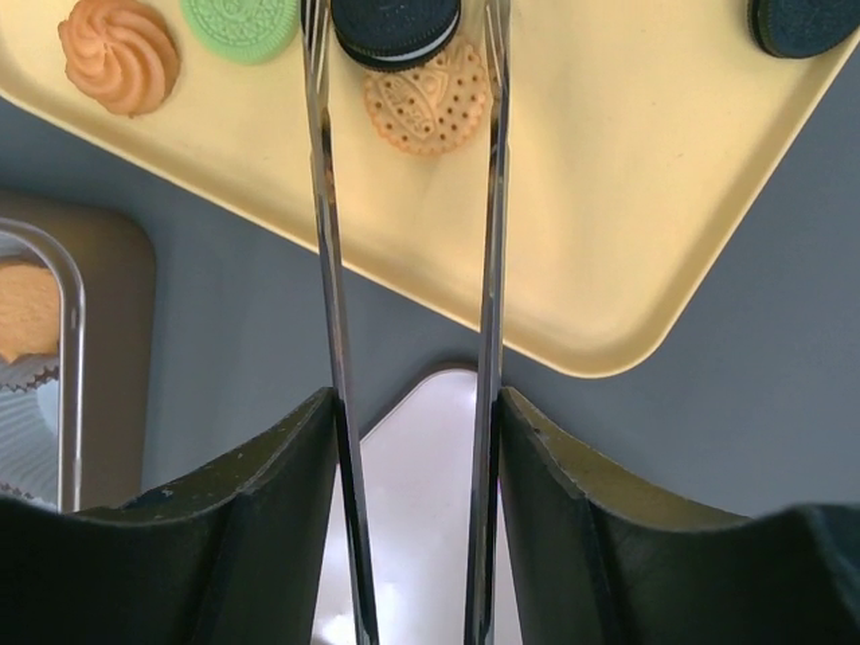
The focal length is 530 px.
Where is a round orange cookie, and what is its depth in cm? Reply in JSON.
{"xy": [28, 285], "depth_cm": 20.9}
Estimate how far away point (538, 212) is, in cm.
22.3
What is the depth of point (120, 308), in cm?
20.1
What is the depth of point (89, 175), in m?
0.21
